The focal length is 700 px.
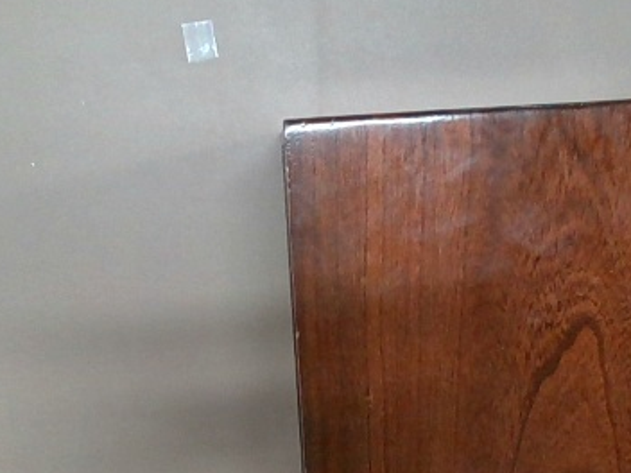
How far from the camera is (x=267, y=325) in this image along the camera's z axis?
22.74 inches

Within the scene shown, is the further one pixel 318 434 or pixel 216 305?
pixel 216 305

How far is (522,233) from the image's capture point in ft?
1.22

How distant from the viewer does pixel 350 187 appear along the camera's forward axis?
1.189 feet

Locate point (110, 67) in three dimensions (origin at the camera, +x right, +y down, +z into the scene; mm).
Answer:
(-162, -133, 548)

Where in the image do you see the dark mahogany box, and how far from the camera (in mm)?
[536, 382], 381 mm

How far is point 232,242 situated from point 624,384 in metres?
0.31

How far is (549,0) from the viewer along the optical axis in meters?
0.57

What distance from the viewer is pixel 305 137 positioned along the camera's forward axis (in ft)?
1.18

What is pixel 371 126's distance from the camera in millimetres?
360

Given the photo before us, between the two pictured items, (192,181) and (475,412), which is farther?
(192,181)

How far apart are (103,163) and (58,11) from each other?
12.1 centimetres

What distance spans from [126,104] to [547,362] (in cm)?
36.9

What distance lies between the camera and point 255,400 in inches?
22.95

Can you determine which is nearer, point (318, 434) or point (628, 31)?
point (318, 434)

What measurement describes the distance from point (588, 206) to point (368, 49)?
0.25 metres

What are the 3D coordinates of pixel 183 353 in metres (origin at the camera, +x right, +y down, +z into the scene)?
(-0.111, 0.099, 0.575)

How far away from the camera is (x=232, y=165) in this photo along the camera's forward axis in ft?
1.85
